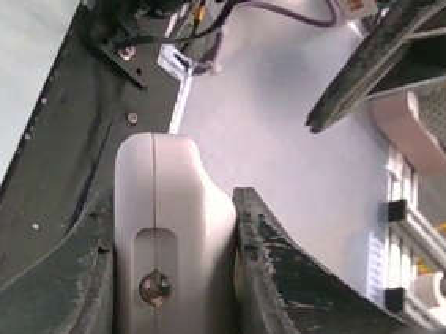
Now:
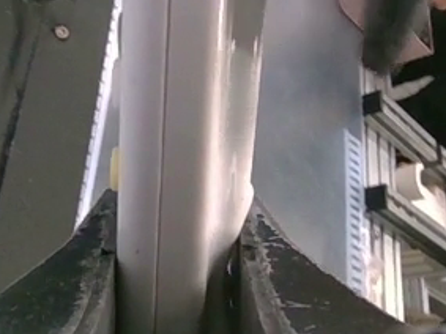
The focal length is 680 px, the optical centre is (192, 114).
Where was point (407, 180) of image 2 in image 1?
[426, 287]
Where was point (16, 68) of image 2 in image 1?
[92, 144]
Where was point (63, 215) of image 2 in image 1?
hidden
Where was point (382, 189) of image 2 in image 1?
[400, 292]
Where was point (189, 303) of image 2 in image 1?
moved
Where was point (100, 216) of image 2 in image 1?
on the gripper
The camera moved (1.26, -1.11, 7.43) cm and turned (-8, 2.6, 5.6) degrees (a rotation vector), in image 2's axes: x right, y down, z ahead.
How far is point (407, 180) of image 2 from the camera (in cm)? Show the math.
In image 1: (426, 287)
Lens distortion: small
Without the rotation = (426, 287) rotated by (8, -2.6, -5.6) degrees = (398, 166)
Shift in y = 166 − 180 = -14 px
Pixels from centre = 166 − 114 = 52 px
Depth = (focal length × move down − pixels from centre × move ahead) / shift = (680 × (-1.11) − 52 × 7.43) / (-14) = (-754.8 − 386.36) / (-14) = -1141.16 / (-14) = 81.5 cm
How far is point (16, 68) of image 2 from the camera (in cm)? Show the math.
In image 1: (92, 144)
Lens distortion: small
Without the rotation = (92, 144) rotated by (8, -2.6, -5.6) degrees = (59, 60)
Shift in x = 59 − 16 = 43 px
Pixels from centre = 59 − 192 = -133 px
Depth = (focal length × move right − pixels from centre × move ahead) / shift = (680 × 1.26 − (-133) × 7.43) / 43 = (856.8 − (-988.19)) / 43 = 1844.99 / 43 = 42.9 cm
